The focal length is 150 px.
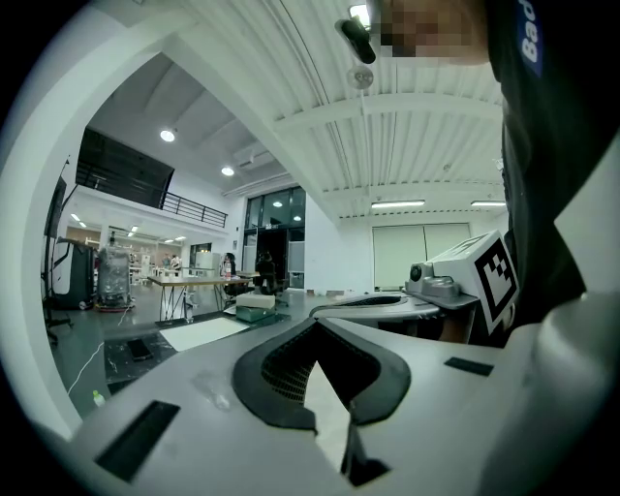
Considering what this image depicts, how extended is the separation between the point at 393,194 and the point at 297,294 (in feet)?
13.461

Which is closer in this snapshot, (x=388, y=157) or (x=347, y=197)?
(x=388, y=157)

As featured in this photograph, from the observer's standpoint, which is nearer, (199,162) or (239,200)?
(199,162)

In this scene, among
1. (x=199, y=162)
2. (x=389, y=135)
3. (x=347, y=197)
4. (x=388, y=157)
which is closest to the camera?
(x=389, y=135)

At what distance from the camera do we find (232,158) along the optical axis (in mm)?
4459

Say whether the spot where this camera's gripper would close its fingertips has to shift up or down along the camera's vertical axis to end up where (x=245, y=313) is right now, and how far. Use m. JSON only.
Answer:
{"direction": "down", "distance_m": 0.358}

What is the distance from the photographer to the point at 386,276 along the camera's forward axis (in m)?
4.424

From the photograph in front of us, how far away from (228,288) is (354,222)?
4177 millimetres

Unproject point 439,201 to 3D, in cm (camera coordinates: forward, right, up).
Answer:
(318.6, 347.4, 125.5)

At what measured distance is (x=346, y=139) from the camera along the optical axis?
1741 millimetres

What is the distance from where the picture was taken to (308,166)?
2.338m

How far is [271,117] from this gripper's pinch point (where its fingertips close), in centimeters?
205.4

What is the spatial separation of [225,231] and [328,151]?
246.09 inches

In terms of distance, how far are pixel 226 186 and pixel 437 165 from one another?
7687 millimetres

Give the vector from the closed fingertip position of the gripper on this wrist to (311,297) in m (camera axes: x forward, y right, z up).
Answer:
(4.392, -0.055, -1.554)

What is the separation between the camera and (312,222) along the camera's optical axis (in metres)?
5.282

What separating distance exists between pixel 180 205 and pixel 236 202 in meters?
2.539

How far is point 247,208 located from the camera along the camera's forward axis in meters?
6.558

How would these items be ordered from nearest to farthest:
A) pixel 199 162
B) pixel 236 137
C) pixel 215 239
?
pixel 236 137, pixel 199 162, pixel 215 239

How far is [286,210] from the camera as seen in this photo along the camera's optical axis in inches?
232.15

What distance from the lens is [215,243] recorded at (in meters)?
6.340

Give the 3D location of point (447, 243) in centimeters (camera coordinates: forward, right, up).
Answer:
(377.1, 436.1, 12.6)

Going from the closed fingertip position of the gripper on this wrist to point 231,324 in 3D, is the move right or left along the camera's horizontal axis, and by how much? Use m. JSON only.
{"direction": "left", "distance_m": 0.500}

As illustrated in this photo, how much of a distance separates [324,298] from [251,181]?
570.9 centimetres

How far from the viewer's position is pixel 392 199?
129.27 inches

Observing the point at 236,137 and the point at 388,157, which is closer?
the point at 388,157

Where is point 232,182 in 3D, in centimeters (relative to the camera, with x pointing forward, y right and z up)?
(594.0, -369.0, 300.5)
